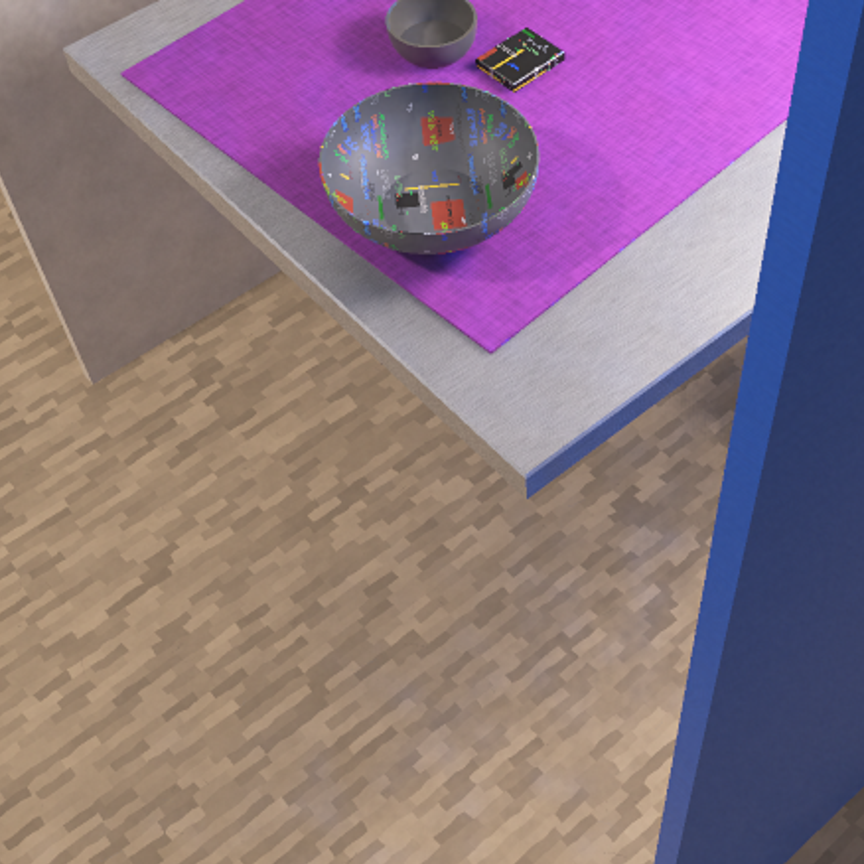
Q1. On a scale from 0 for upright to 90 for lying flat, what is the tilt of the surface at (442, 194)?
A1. approx. 90 deg

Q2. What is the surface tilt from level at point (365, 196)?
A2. approx. 31 deg

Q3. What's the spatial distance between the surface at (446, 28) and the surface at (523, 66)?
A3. approx. 0.079 meters

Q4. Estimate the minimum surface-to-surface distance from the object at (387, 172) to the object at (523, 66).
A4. approx. 0.066 meters

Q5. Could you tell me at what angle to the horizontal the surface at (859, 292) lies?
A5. approx. 90 deg

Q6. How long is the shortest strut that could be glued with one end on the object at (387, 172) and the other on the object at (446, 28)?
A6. approx. 0.068 meters

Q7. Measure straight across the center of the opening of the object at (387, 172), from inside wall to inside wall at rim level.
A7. approx. 0.148 meters

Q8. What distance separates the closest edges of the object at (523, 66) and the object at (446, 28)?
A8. approx. 0.009 meters

